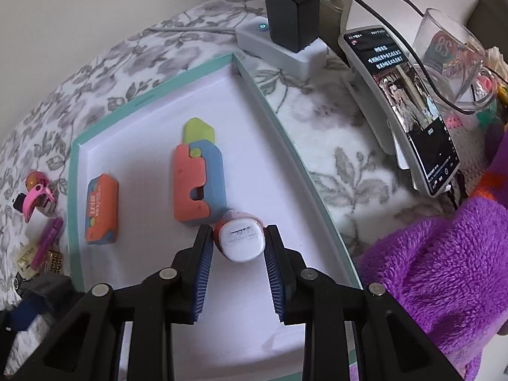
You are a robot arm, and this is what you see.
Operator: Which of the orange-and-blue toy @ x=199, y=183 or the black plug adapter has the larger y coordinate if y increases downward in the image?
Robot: the orange-and-blue toy
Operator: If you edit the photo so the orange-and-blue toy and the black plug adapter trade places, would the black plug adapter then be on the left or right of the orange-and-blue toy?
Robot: left
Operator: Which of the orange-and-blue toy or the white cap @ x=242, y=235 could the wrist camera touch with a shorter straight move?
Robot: the white cap
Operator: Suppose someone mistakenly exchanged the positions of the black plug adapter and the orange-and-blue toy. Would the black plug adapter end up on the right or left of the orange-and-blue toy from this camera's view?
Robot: left
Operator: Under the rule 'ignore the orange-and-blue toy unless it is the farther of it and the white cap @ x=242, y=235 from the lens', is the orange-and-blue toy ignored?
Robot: no
